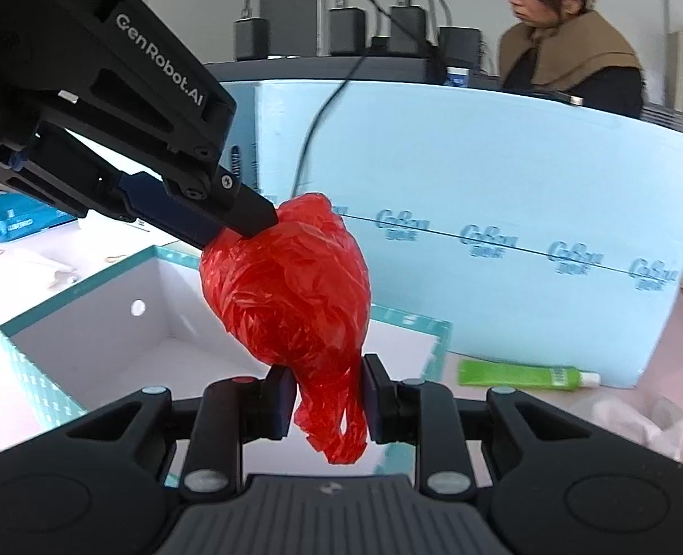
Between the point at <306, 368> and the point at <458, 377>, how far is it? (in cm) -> 31.2 centimetres
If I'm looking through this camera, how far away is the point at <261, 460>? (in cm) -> 30.5 centimetres
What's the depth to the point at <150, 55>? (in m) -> 0.080 metres
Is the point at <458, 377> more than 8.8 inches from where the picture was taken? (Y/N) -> Y
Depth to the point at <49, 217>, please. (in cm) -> 74.8 centimetres
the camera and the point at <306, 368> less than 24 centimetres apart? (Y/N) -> Y
